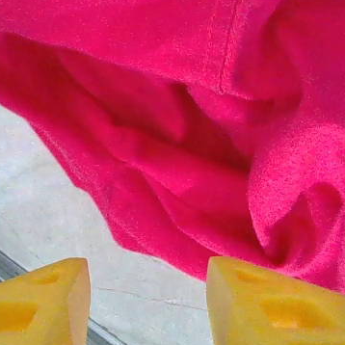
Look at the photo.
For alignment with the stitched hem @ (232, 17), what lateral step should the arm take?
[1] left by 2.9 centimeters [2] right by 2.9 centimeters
[2]
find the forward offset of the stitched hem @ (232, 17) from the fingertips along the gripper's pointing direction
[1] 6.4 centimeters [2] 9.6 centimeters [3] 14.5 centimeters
[1]
